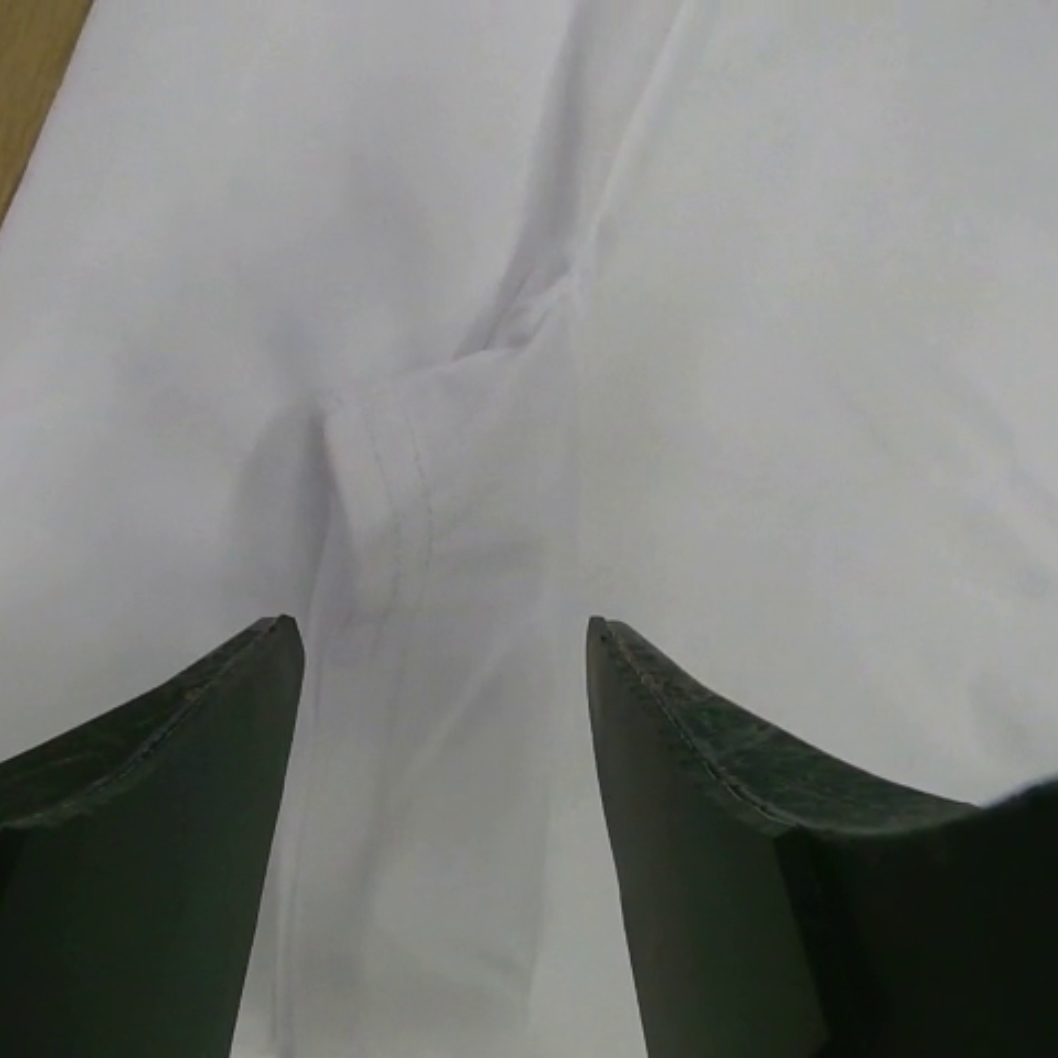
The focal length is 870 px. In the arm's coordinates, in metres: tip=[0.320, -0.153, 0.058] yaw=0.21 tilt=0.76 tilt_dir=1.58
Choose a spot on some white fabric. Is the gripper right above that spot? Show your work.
White fabric: at (805, 270)
Where the gripper would land: (412, 583)
Error right in the image ≈ 0.095 m
Error up in the image ≈ 0.070 m
Image right, in the arm's axes = (cos(yaw), sin(yaw)) = (cos(0.21), sin(0.21)) = (0.978, 0.208)
Image up, in the arm's axes = (-sin(yaw), cos(yaw)) = (-0.208, 0.978)
Move = error right · image right + error up · image up = 0.095 · (0.978, 0.208) + 0.070 · (-0.208, 0.978) = (0.078, 0.088) m
Target = tip + move = (0.320, -0.153) + (0.078, 0.088) = (0.398, -0.065) m
Length of the move = √(0.078² + 0.088²) = 0.118 m
Lined up (within 0.02 m)? 0.118 ≥ 0.02, so no
